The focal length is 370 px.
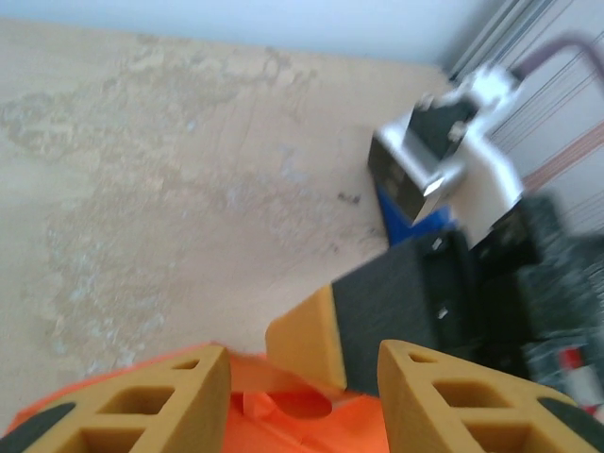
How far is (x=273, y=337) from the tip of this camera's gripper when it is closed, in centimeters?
5.6

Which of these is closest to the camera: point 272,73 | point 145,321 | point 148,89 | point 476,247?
point 476,247

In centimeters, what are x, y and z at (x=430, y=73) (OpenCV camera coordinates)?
(24.2, -27.5, 66.6)

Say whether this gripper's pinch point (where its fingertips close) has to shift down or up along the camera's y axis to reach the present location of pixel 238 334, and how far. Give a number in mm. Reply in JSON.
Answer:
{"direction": "down", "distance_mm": 58}

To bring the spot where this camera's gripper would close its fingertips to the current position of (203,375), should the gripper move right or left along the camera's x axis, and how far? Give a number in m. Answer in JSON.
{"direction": "left", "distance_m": 0.020}

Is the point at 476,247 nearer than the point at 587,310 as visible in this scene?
No

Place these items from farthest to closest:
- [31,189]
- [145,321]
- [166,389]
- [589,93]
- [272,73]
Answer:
[589,93] > [272,73] > [31,189] > [145,321] > [166,389]

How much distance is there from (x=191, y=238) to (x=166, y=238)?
0.84 inches

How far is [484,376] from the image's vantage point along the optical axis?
0.071m

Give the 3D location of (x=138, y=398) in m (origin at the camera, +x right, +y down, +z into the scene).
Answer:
(-0.032, 0.035, 0.072)

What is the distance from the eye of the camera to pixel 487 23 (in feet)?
2.189

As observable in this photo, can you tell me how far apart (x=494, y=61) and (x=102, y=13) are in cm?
64.7

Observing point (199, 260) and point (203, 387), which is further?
point (199, 260)

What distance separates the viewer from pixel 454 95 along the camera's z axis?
0.157m

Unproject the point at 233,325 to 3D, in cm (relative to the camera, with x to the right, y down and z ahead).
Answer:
(-5.5, 8.5, 31.1)

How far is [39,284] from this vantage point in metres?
0.276

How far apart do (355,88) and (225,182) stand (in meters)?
0.287

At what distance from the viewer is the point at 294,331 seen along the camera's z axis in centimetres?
13.8

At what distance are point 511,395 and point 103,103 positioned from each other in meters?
0.430

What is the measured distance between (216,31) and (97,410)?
22.77 inches

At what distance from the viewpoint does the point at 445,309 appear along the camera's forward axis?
5.13 inches

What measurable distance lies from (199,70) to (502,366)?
0.461 meters

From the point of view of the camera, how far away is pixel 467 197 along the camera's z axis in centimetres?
16.2

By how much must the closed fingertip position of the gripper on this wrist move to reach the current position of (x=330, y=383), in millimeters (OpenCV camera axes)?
(10, 18, 27)

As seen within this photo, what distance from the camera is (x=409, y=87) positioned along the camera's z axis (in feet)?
2.007

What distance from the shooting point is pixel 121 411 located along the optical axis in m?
0.069

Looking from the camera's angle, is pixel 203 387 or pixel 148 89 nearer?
pixel 203 387
